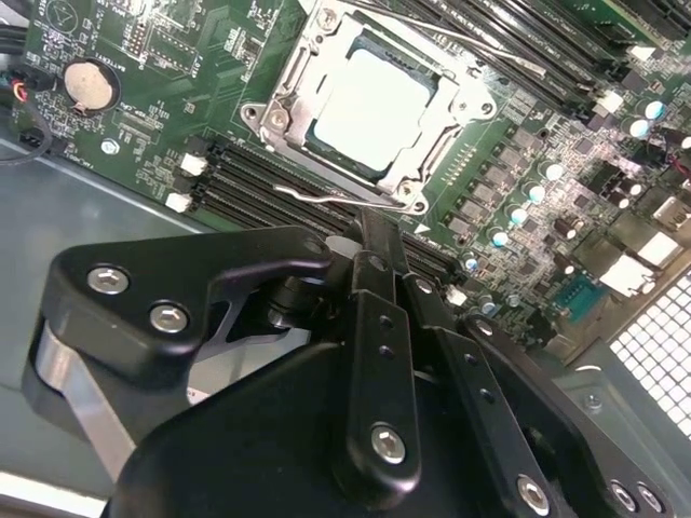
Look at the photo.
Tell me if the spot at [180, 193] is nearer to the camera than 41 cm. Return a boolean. true
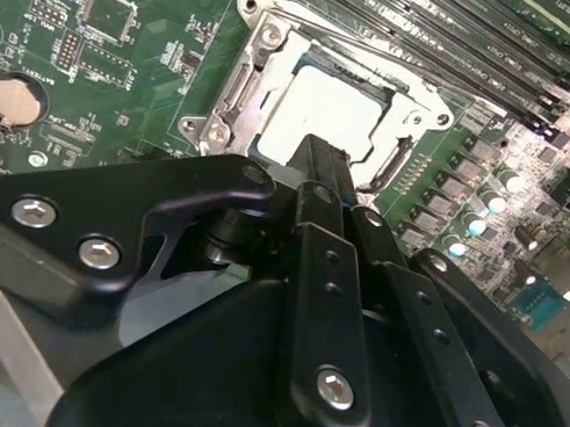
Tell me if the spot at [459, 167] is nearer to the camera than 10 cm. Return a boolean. false
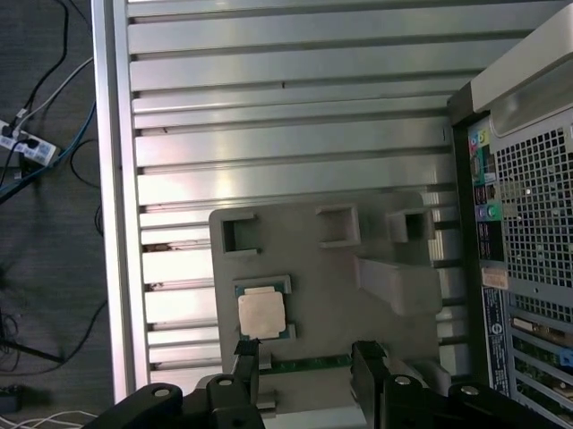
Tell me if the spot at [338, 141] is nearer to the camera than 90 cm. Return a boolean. true
